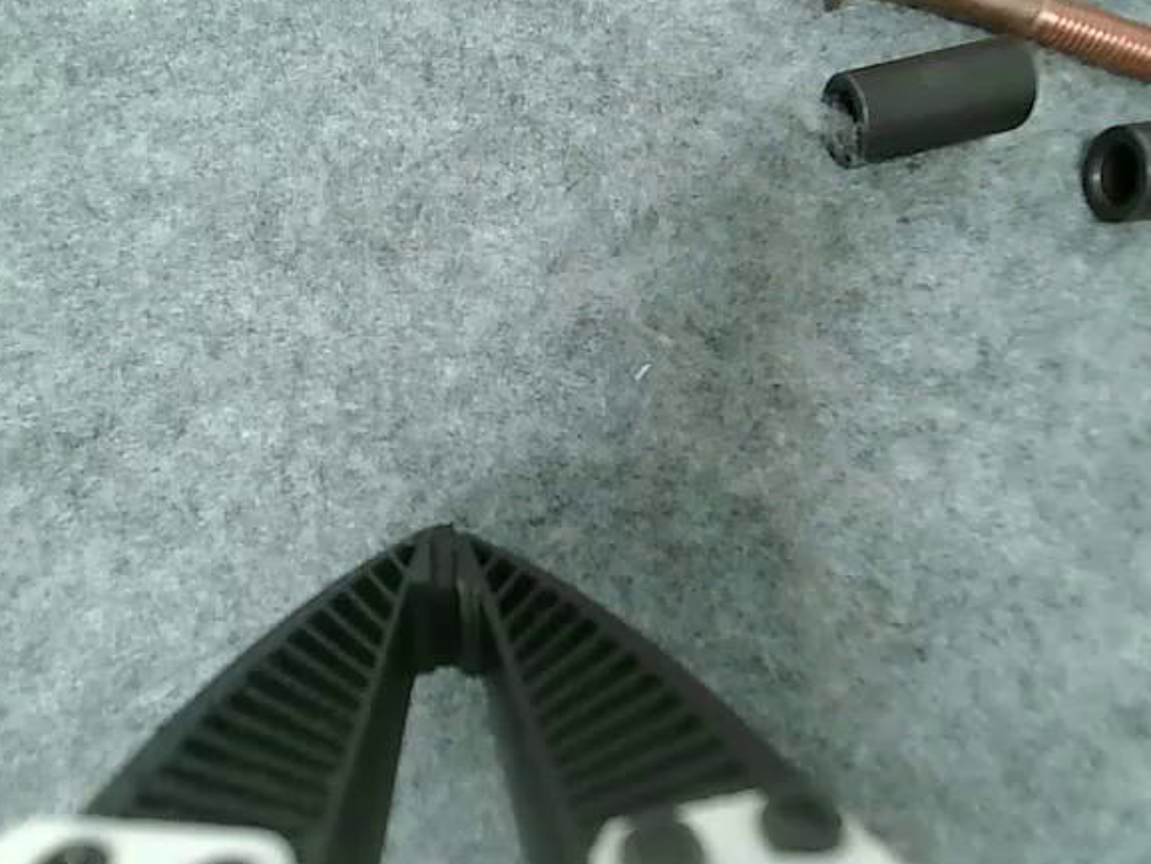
I'm about to grab the sleeve at column 932, row 98. How wide is it?

0.017 m.

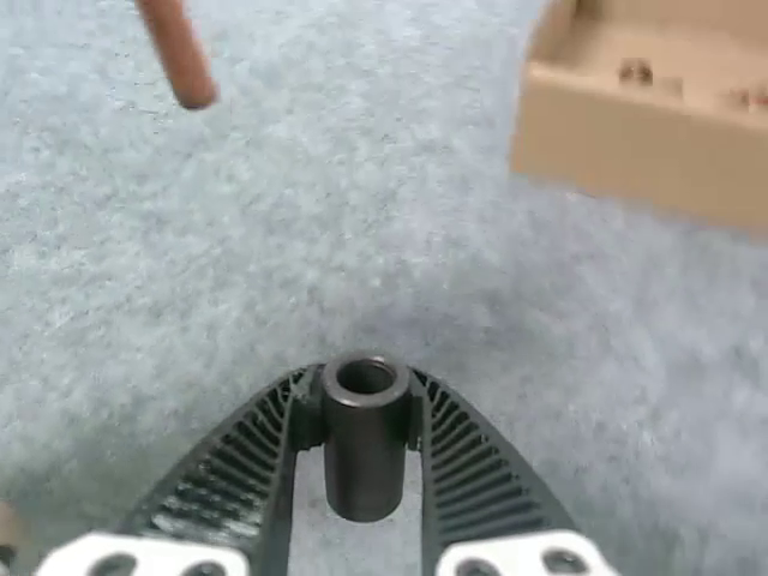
I'm about to grab the black sleeve at column 364, row 432. How wide is it?

0.019 m.

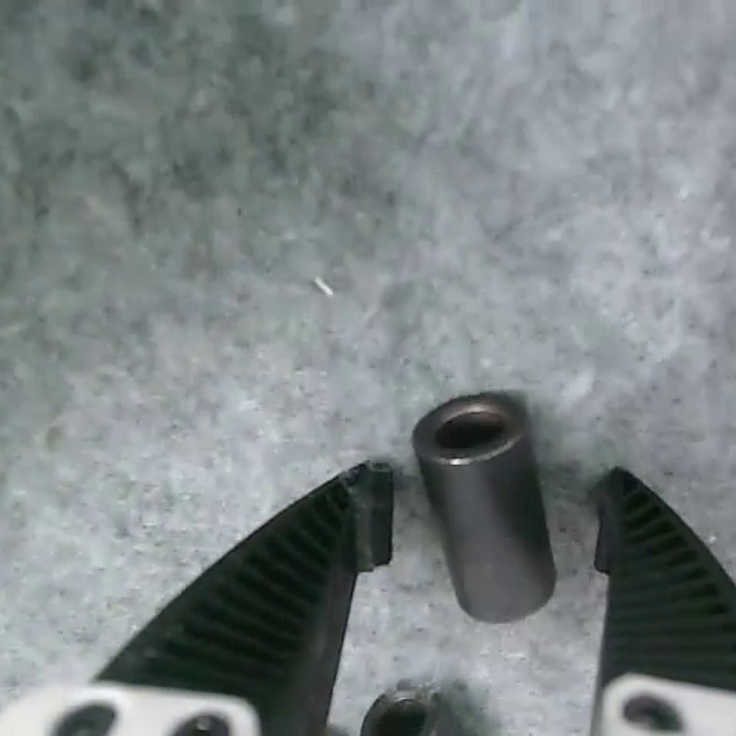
I'm about to grab the dark metal sleeve at column 485, row 523. How wide is it?

0.018 m.

